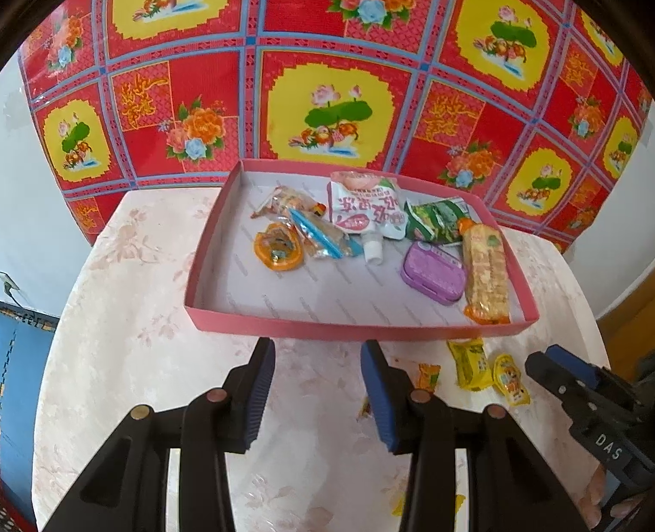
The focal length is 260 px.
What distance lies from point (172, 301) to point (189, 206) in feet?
0.36

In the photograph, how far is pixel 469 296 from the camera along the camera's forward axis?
20.5 cm

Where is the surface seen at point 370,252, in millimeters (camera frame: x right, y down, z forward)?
(35, -11, 210)

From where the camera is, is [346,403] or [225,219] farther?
[225,219]

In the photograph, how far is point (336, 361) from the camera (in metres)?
0.16

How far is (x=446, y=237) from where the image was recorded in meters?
0.23

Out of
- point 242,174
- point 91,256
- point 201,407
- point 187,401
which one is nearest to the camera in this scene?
point 201,407

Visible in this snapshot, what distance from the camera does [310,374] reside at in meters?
0.15

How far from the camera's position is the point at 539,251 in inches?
11.56

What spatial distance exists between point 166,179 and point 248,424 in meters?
0.28

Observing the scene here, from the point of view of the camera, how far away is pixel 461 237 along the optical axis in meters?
0.24

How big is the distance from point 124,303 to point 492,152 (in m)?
0.39

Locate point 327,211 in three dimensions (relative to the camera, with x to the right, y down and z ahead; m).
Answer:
(0.000, -0.052, 0.249)

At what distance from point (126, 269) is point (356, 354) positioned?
0.20 meters

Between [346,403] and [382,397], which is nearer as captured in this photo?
[382,397]

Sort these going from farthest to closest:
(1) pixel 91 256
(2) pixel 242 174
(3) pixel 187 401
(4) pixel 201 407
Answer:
(2) pixel 242 174 → (1) pixel 91 256 → (3) pixel 187 401 → (4) pixel 201 407

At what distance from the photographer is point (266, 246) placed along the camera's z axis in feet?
0.64

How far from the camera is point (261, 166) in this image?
245 mm

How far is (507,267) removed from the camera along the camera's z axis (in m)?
0.23

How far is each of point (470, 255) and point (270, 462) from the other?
8.79 inches

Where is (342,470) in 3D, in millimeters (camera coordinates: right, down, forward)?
(10, 118, 119)

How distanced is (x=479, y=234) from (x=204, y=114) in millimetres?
276

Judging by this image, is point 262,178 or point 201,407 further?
point 262,178
